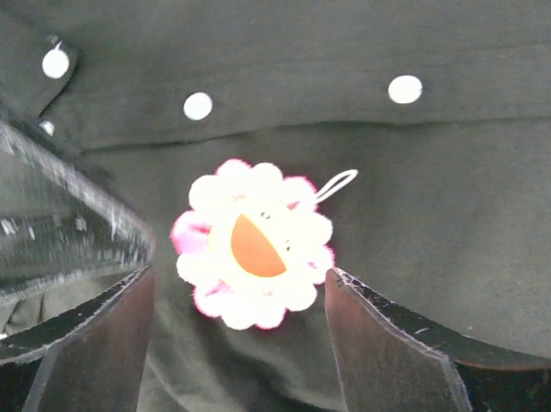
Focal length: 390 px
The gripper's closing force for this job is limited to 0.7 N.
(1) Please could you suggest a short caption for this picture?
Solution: Smiling flower on dark buttoned fabric
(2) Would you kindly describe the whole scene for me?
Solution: A soft flower-shaped item with pale pink and white petals, an orange mouth and a small loop rests against dark fabric. The fabric has a row of white round buttons and looks like a shirt. Two dark gripper fingers reach in from the bottom of the view, on either side of the flower.
(3) Along the line the hand is pointing, how far ahead of the fingertips does the untouched pink flower brooch at [254, 245] lie?
Solution: About 0.019 m.
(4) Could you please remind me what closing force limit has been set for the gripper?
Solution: 0.7 N
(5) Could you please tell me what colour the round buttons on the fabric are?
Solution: White
